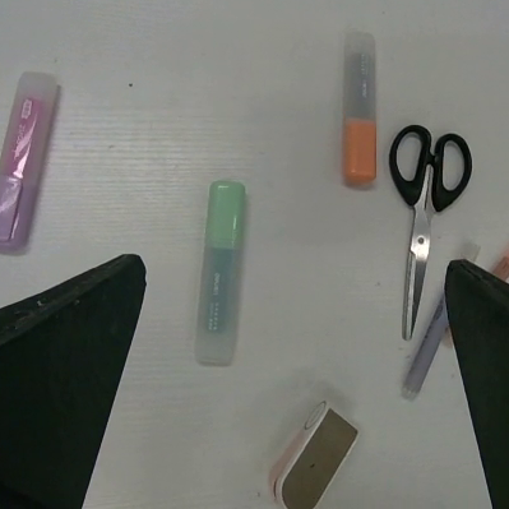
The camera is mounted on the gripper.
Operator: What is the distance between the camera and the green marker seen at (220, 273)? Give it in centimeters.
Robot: 32 cm.
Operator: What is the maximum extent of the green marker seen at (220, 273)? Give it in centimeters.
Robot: 12 cm.
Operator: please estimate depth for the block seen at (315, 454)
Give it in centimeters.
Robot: 29 cm.
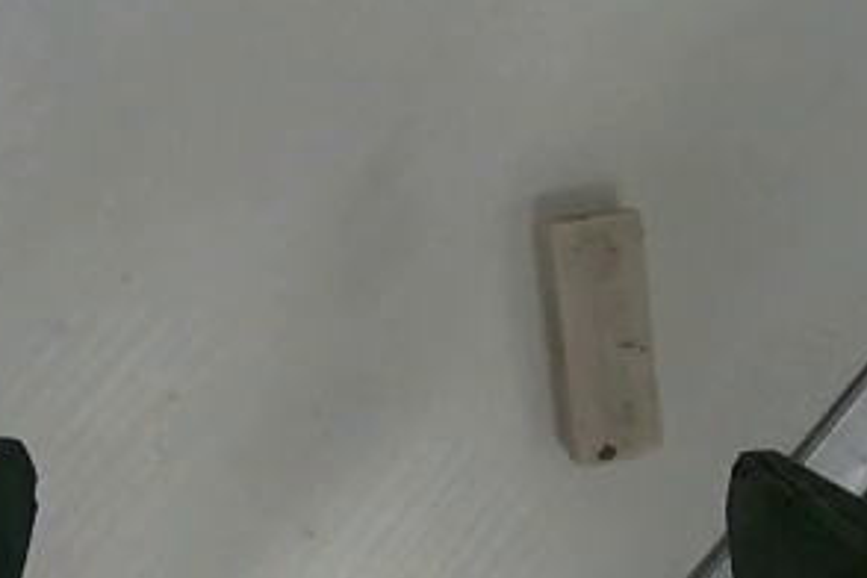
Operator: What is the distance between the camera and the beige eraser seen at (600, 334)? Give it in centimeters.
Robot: 25 cm.
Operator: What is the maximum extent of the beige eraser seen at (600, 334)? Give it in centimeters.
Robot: 6 cm.
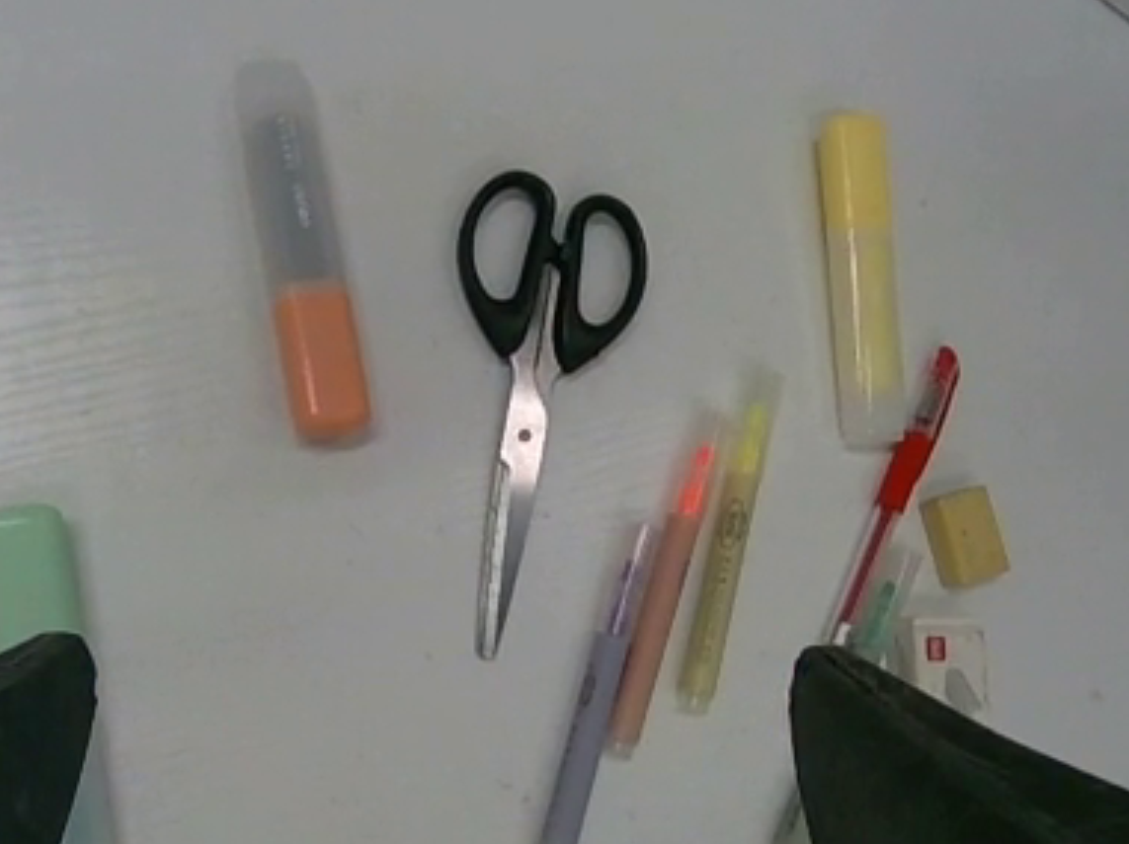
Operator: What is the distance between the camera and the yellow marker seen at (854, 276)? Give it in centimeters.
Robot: 40 cm.
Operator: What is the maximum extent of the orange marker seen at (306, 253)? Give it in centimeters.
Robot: 12 cm.
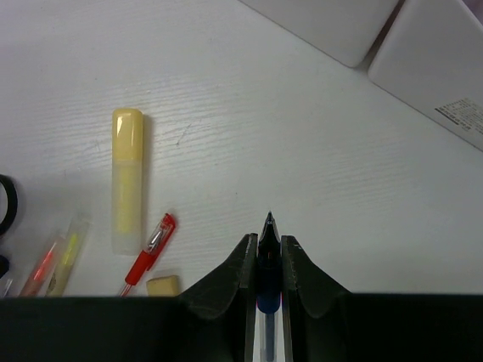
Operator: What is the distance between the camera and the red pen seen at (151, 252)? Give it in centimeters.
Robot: 27 cm.
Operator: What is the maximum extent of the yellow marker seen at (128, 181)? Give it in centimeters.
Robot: 12 cm.
